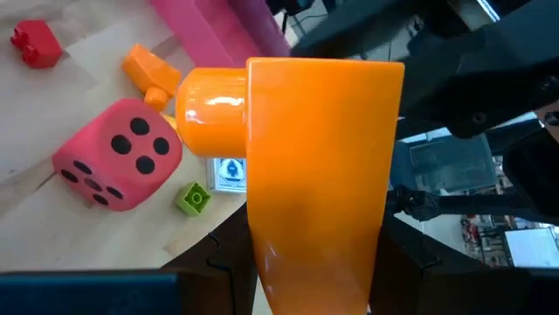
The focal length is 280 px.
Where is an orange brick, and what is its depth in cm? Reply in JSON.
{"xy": [314, 175], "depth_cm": 7.3}
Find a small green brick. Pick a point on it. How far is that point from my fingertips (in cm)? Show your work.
Where the fingertips would meet: at (308, 209), depth ≈ 11.0 cm
Small green brick: at (194, 199), depth ≈ 36.0 cm
Forward = object depth - fingertip depth = 36.0 - 11.0 = 25.0 cm
Right of the fingertips ≈ -12.2 cm
Down from the fingertips ≈ 3.0 cm
Straight-line distance = sqrt(forward^2 + right^2 + down^2) = sqrt(25.0^2 + (-12.2)^2 + 3.0^2) = 28.0 cm
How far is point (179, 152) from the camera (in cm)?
28.2
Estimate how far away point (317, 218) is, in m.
0.076
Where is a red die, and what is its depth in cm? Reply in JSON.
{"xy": [117, 157], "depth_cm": 23.5}
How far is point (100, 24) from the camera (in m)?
0.331
